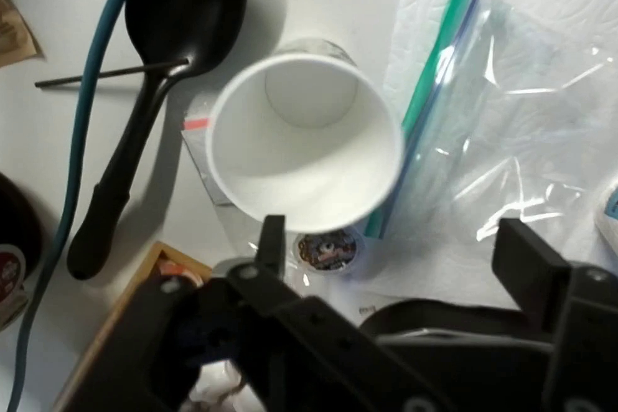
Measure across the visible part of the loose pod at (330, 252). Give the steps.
Real size: about 4.8 cm
Edges: (295, 258), (364, 247)
Size in the image = sqrt((364 - 295)^2 + (258 - 247)^2) = 70 px
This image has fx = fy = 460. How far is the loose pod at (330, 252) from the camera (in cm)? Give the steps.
Distance from the camera = focal length * real size / size in the image = 460 * 4.8 / 70 = 31.5 cm
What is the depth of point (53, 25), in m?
0.292
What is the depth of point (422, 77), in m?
0.285
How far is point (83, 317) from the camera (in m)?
0.416
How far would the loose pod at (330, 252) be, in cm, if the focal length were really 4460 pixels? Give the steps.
Distance from the camera = focal length * real size / size in the image = 4460 * 4.8 / 70 = 305.8 cm
